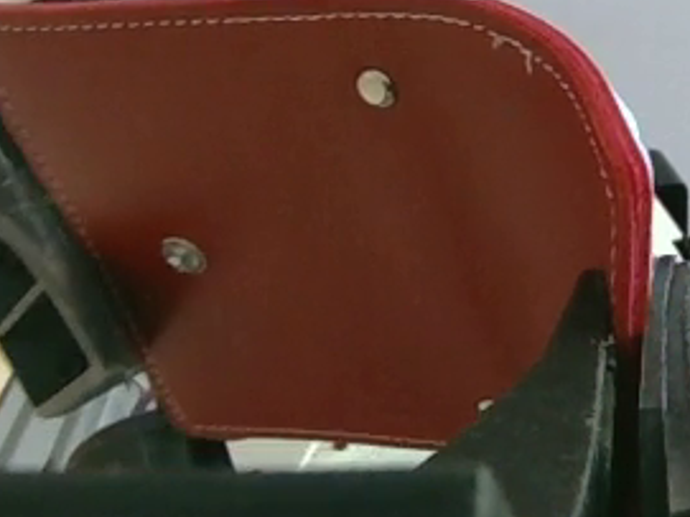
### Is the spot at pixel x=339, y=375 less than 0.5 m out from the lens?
Yes

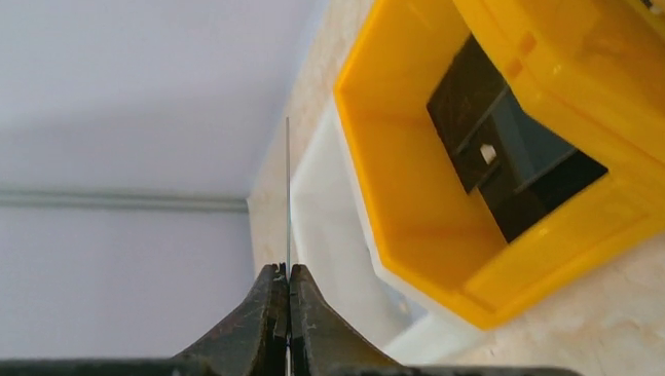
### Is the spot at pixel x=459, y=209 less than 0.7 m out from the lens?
Yes

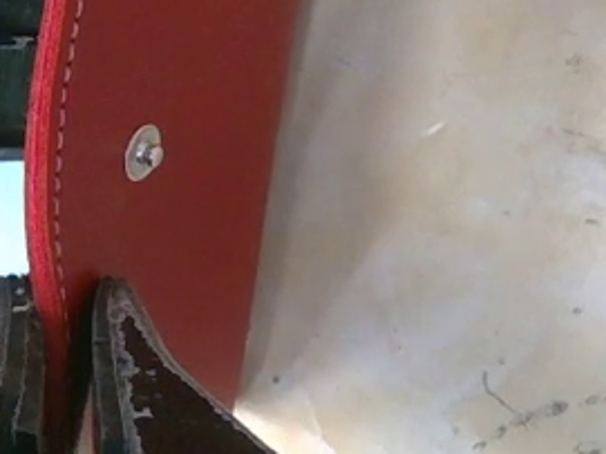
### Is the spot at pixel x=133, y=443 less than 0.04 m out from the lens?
No

